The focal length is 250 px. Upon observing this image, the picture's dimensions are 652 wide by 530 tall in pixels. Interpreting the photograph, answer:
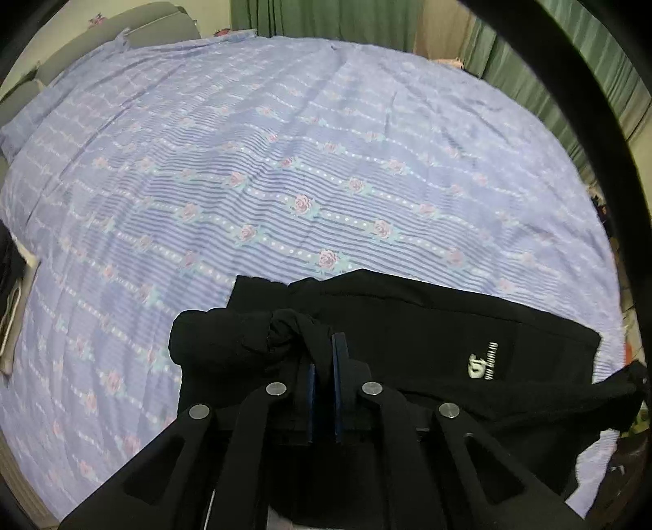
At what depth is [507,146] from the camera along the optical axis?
1.217 feet

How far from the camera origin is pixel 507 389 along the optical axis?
0.17 m

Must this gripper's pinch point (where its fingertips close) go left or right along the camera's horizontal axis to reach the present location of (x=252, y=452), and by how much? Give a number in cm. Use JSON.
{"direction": "left", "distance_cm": 1.7}

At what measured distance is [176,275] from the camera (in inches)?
8.21

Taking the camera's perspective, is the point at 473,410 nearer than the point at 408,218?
Yes

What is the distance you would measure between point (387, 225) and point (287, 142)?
0.17 meters

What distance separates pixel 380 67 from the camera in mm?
470

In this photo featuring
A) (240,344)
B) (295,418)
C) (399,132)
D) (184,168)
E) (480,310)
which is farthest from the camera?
(399,132)

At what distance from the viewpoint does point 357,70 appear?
0.44 metres

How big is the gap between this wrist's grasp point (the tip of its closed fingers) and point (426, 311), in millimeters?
105

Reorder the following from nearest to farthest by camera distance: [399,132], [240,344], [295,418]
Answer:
1. [295,418]
2. [240,344]
3. [399,132]

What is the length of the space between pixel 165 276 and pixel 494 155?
0.53 metres

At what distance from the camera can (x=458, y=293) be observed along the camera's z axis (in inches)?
7.94

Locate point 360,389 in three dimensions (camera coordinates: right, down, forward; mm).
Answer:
(12, 38, 78)

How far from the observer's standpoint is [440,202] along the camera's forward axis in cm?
26.2

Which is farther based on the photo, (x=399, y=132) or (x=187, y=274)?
(x=399, y=132)

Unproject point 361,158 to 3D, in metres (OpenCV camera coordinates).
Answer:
(0.047, -0.145, 0.281)

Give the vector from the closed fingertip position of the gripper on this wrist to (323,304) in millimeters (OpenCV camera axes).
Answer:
(1, -14, 60)

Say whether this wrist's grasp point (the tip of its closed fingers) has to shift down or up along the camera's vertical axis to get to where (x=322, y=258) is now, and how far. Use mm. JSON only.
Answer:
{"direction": "up", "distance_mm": 51}

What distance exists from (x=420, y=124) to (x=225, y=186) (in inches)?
12.71

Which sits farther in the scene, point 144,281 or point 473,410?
point 144,281

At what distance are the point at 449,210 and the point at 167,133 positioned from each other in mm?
438

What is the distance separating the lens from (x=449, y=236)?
0.24 metres

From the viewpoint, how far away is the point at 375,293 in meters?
0.20

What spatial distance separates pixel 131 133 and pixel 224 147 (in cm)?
26.9

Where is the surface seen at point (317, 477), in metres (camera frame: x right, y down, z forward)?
(-0.003, 0.103, 0.098)

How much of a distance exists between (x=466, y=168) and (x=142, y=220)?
438 mm
